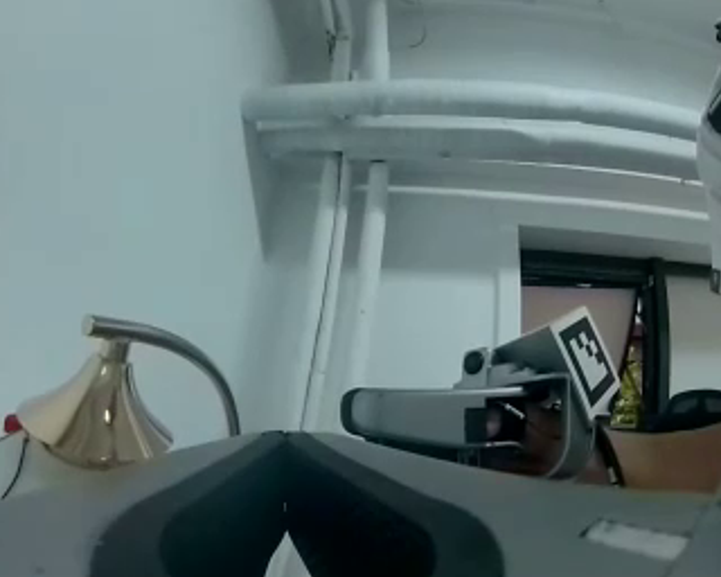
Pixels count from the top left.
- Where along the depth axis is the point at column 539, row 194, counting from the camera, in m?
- 1.508 metres.
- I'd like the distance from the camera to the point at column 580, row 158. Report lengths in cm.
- 122.1 centimetres.
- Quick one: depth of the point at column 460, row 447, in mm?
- 186 millimetres.
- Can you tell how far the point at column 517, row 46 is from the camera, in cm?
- 156.4 centimetres.
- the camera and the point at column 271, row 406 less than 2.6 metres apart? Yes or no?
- Yes.
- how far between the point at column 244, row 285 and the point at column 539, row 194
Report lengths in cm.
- 136.3 centimetres.
